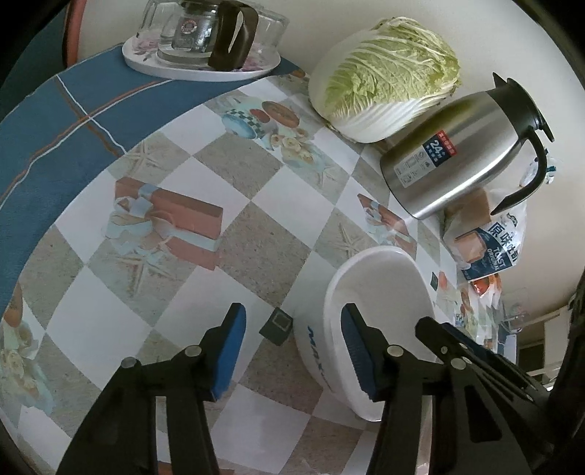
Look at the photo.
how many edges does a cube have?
12 edges

Estimate the distance from the camera to the cabbage located at 388,94. (Unit: inches)
7.4

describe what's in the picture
A black gripper is at a white bowl on a checkered tablecloth, with a cabbage, a steel jug and a glass pot on a plate further back.

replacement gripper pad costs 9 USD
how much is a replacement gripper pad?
9 USD

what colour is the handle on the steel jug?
Black

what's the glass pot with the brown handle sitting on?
The glass pot is on a white plate.

